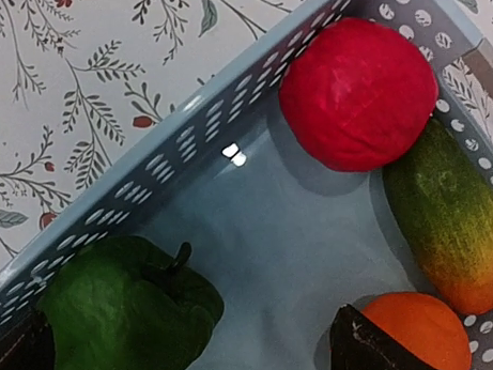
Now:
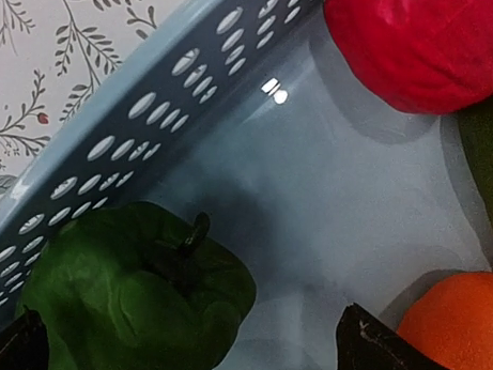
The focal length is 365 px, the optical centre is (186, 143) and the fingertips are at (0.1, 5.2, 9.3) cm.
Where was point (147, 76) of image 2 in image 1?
[162, 144]
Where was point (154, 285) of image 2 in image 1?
[153, 290]
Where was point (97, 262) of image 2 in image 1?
[113, 273]
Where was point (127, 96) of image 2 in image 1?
[147, 158]
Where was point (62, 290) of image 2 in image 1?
[83, 294]
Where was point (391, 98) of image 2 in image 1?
[326, 161]
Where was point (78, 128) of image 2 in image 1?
[114, 177]
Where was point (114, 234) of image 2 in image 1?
[121, 255]
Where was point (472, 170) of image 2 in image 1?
[394, 214]
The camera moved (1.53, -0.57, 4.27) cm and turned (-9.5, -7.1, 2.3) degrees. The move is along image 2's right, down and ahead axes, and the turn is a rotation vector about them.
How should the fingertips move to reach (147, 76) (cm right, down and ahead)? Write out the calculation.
Match in image 1: (162, 144)
Lens distortion: small
Corrected for the turn = (162, 144) rotated by (9.5, 7.1, -2.3) degrees = (206, 83)
Disparity in x = 206 - 147 = 59 px
Pixels from centre = 206 - 186 = 20 px
Depth = (focal length · move right - pixels from centre · move ahead) / disparity = (365 · 1.53 - 20 · 4.27) / 59 = (558.45 - 85.4) / 59 = 473.05 / 59 = 8.0 cm
Right of the camera = (x - centre x) · depth / focal length = (147 - 186) · 8.0 / 365 = -0.9 cm
Down from the camera = (y - centre y) · depth / focal length = (76 - 143) · 8.0 / 365 = -1.5 cm
Offset = (right, down, depth) - fingertips = (-0.9, -1.5, 8.0) - (0.1, 5.2, 9.3) = (-1.0, -6.7, -1.3) cm
Is that point where the fingertips would close? no
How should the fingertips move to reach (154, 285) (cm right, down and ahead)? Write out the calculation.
Match in image 1: (153, 290)
Lens distortion: small
Corrected for the turn = (153, 290) rotated by (9.5, 7.1, -2.3) degrees = (203, 223)
Disparity in y = 223 - 285 = -62 px
Pixels from centre = 223 - 143 = 80 px
Depth = (focal length · move down - pixels from centre · move ahead) / disparity = (365 · (-0.57) - 80 · 4.27) / (-62) = (-208.05 - 341.6) / (-62) = -549.65 / (-62) = 8.9 cm
Right of the camera ≈ -0.8 cm
Down from the camera ≈ 3.7 cm
Offset = (right, down, depth) - fingertips = (-0.8, 3.7, 8.9) - (0.1, 5.2, 9.3) = (-0.9, -1.5, -0.4) cm
Is that point where the fingertips would close? maybe
